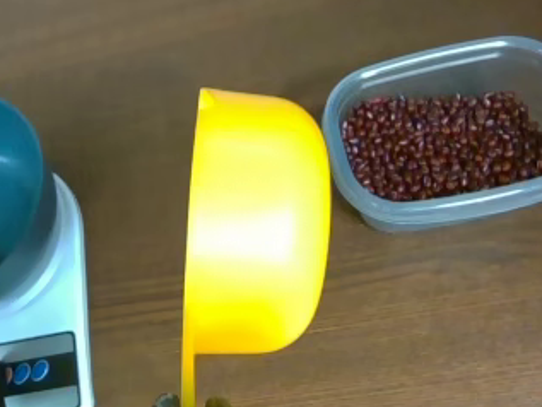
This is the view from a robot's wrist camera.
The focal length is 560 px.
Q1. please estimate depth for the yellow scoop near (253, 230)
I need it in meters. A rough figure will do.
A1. Roughly 0.10 m.

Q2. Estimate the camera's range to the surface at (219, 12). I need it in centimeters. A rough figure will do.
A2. Roughly 54 cm.

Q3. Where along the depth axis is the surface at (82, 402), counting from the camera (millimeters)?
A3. Roughly 370 mm.

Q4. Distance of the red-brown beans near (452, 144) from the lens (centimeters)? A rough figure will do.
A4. Roughly 40 cm.

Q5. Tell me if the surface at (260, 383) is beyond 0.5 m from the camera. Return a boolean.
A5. False

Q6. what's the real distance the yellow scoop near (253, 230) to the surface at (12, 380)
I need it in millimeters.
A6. Roughly 352 mm.

